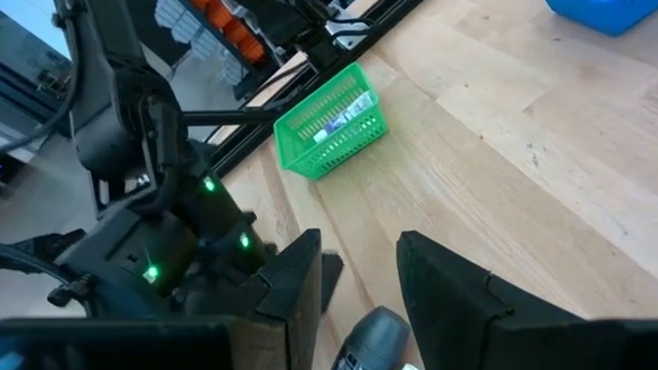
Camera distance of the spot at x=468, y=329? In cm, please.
about 6.5 centimetres
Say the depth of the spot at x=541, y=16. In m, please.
about 0.428 metres
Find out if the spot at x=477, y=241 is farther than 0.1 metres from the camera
yes
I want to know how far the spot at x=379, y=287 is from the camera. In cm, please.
about 36.5 centimetres
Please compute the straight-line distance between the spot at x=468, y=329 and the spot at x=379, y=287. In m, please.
about 0.311 metres
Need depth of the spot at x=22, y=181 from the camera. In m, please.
about 5.078 metres
